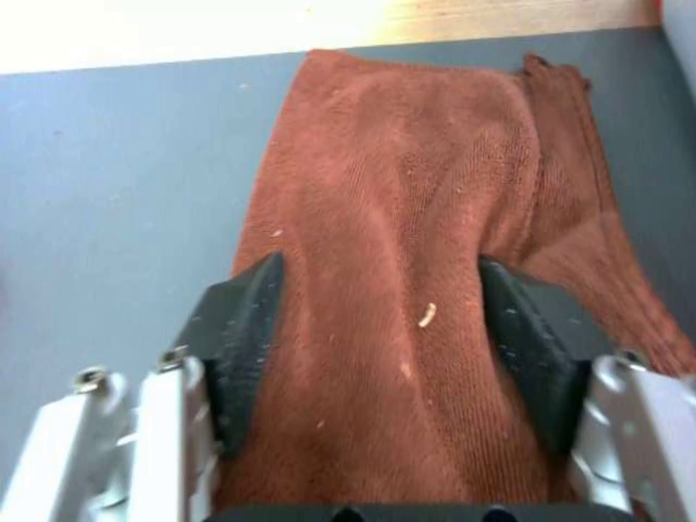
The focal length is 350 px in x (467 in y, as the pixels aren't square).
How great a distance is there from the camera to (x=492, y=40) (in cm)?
22.6

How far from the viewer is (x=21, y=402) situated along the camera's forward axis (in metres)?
0.125

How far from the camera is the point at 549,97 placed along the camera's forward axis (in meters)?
0.169

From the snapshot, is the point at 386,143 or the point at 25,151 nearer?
the point at 386,143

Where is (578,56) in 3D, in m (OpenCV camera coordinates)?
(0.135, -0.093, 0.205)

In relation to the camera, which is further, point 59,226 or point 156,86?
point 156,86

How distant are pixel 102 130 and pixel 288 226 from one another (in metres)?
0.154

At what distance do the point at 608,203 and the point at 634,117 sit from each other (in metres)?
0.068

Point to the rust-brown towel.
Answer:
(406,145)

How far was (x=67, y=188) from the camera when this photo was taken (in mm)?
188

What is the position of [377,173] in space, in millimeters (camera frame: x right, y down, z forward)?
(12, -29, 146)

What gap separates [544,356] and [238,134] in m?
0.173

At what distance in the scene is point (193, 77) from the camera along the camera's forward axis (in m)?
0.240

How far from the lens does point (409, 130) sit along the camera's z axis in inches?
6.22

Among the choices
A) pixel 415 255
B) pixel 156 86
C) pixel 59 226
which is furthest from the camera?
pixel 156 86

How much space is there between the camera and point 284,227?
0.143m

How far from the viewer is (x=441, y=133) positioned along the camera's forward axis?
0.518 ft

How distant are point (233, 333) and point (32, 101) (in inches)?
10.51
